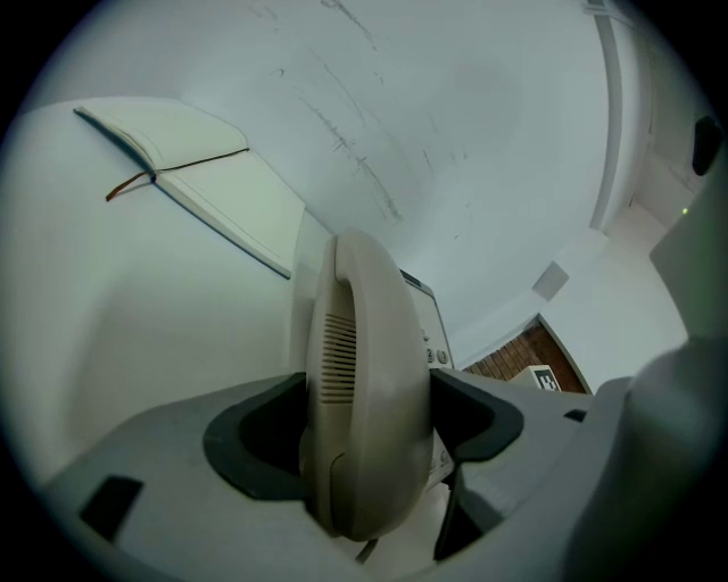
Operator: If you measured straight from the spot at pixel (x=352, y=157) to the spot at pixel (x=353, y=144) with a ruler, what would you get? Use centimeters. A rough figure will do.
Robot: around 2 cm
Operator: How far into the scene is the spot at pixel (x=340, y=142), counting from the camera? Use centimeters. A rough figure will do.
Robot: around 25 cm
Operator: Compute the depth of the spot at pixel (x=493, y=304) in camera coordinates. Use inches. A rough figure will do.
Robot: around 34 in
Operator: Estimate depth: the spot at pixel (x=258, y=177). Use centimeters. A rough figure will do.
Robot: around 19 cm
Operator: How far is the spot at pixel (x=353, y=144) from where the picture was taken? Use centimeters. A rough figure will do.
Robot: around 25 cm
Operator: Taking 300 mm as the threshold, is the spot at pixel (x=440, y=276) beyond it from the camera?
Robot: yes
